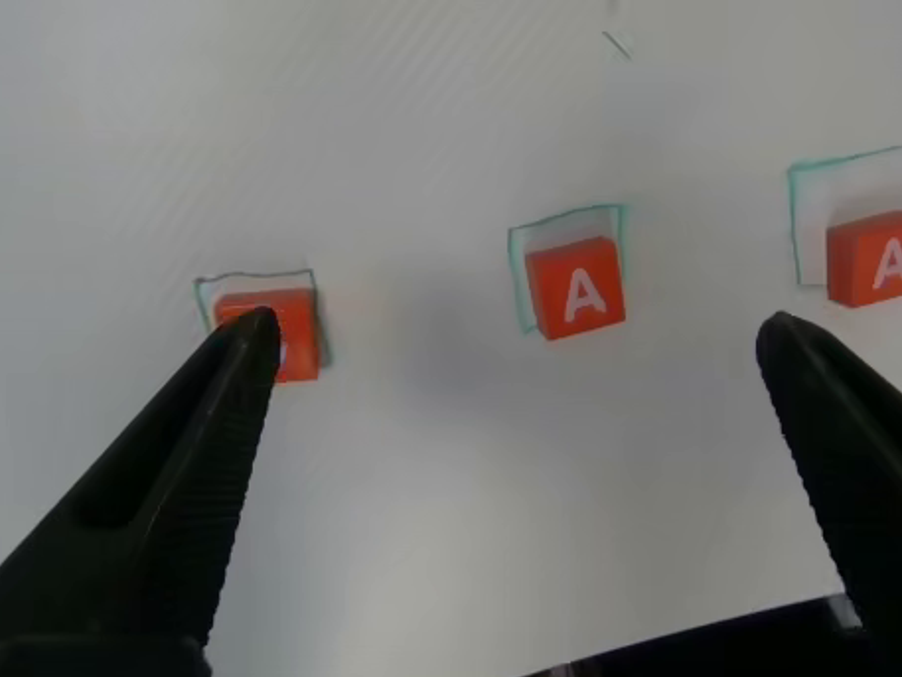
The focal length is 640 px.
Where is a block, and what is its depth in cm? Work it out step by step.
Pixel: (877, 245)
Endpoints: (877, 216), (877, 300)
Apparent size = 300 - 216 = 84 px
Actual size ≈ 3.2 cm
Depth = focal length * actual size / apparent size = 640 * 3.2 / 84 = 24.4 cm
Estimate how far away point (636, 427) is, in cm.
26.0
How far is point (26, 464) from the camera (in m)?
0.229
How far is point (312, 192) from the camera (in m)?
0.212
